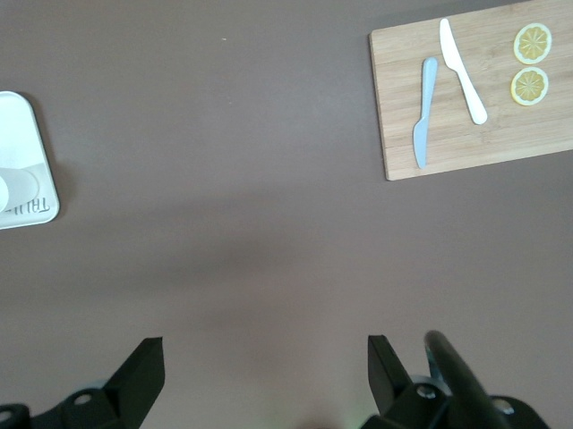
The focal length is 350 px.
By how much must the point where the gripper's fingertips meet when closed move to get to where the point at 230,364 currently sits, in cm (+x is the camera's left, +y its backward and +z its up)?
(10.1, -49.8, -22.5)

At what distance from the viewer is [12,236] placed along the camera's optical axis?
24.08 inches

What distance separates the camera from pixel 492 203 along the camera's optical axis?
602 millimetres

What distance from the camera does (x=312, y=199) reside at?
23.66 inches

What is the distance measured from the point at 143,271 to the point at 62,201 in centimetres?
18.5

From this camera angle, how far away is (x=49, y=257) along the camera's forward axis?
24.39 inches

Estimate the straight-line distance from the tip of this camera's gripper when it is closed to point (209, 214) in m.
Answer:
0.46

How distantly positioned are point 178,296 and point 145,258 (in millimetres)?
91

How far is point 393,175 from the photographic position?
584mm

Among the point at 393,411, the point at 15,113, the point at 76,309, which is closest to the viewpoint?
the point at 393,411

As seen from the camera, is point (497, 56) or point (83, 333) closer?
point (497, 56)

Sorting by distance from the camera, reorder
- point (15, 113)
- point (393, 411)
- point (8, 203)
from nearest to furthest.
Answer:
point (393, 411), point (8, 203), point (15, 113)

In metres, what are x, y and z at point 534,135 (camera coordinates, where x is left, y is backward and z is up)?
(-0.410, -0.571, 0.134)

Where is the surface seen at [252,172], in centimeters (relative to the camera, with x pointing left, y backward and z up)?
(6.2, -59.2, 7.3)

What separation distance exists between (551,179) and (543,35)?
0.23 metres

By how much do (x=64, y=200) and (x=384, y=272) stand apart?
0.58m

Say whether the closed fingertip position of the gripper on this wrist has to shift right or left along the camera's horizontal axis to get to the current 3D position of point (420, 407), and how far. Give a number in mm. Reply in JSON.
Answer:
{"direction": "right", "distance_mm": 48}

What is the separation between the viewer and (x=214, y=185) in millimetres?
596

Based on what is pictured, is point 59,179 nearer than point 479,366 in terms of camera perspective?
Yes

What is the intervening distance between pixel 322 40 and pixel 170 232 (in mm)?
412

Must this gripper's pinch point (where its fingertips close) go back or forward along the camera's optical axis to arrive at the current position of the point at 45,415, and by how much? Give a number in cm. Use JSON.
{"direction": "back", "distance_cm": 5.8}

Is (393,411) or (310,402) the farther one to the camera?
(310,402)

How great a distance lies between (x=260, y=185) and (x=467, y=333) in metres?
0.48

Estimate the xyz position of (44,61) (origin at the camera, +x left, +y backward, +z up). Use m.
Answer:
(0.395, -0.555, 0.251)

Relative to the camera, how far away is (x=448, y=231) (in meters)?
0.61

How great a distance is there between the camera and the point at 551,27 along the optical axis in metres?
0.54

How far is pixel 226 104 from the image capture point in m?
0.57
